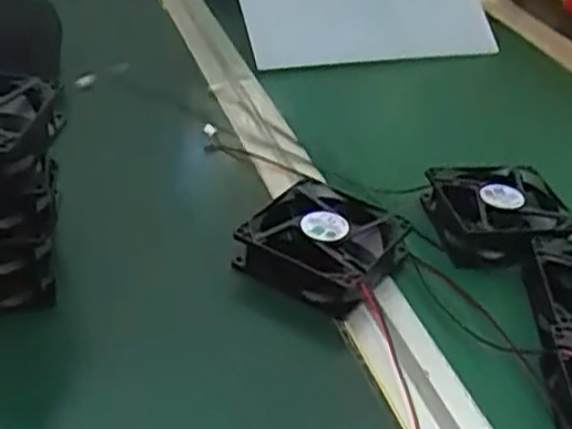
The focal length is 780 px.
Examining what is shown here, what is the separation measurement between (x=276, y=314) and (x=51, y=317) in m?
0.129

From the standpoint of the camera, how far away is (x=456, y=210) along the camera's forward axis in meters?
0.499

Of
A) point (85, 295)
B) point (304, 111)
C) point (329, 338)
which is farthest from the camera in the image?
point (304, 111)

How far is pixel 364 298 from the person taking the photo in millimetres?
440

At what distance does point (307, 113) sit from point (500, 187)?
0.267m

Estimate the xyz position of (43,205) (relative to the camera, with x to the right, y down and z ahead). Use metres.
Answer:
(-0.129, -0.005, 0.412)

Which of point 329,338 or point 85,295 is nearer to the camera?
point 329,338

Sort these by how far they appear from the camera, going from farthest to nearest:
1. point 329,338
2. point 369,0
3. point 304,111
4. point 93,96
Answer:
point 369,0 > point 304,111 > point 93,96 > point 329,338

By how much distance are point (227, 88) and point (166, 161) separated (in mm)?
83

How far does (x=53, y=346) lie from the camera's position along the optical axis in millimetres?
436

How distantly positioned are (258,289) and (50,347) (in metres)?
0.123

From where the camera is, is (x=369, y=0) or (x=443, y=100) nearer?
(x=443, y=100)

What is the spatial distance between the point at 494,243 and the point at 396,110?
0.315 m

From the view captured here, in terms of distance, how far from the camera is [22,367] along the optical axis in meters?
0.436

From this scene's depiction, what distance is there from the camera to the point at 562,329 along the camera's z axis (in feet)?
1.348

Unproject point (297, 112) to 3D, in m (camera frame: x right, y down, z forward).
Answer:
(0.011, -0.096, 0.730)

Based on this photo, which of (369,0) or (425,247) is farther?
(369,0)

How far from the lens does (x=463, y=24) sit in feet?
4.184

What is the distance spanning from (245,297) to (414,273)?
4.08 inches

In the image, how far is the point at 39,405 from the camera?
1.477 feet

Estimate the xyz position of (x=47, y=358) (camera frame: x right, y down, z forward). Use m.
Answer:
(-0.134, 0.081, 0.437)

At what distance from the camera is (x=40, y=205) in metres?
0.410

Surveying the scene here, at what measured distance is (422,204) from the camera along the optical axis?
1.778 ft
